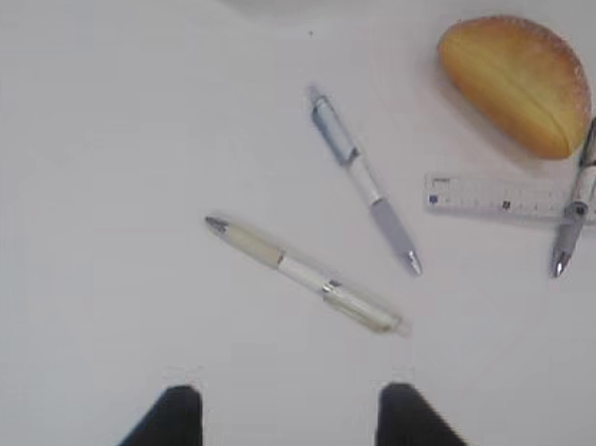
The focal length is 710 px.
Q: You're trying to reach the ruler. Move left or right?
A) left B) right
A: B
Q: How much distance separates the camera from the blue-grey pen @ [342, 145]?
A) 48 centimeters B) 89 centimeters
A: A
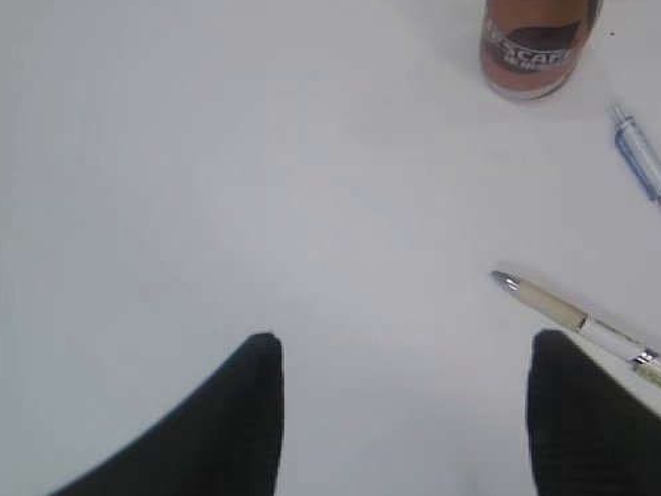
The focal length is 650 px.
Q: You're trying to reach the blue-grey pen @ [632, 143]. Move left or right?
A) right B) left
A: A
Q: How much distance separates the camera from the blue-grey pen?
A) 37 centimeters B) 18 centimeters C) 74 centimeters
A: A
